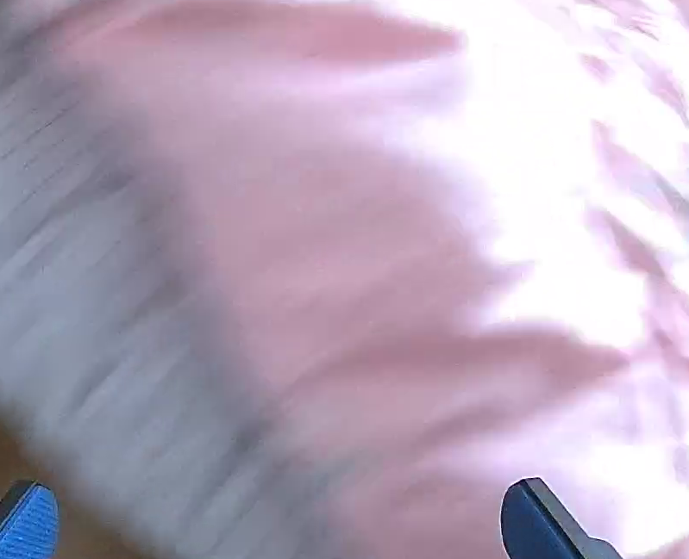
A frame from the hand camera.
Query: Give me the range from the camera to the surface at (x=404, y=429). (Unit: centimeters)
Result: 19.5 centimeters
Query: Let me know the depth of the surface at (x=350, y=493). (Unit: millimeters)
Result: 198 millimeters
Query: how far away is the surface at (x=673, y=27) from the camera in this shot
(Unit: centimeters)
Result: 53.1 centimeters
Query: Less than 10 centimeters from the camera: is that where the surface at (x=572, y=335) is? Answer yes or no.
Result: no
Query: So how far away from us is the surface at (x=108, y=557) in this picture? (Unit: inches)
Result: 22.4 inches
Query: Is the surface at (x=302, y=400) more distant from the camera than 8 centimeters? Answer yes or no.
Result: yes
